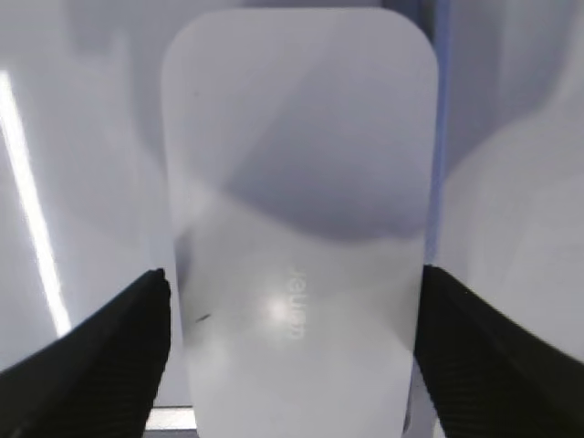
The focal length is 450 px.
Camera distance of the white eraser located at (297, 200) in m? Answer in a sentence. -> The z-distance from the camera to the white eraser located at (297, 200) is 0.104 metres.
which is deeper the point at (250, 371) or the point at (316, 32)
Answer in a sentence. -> Between the point at (250, 371) and the point at (316, 32), the object deeper in the scene is the point at (250, 371).
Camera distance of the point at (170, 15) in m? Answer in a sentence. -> From where the picture was taken, the point at (170, 15) is about 0.122 metres away.
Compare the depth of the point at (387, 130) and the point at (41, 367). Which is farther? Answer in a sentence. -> Between the point at (387, 130) and the point at (41, 367), the greater distance from the camera belongs to the point at (387, 130).
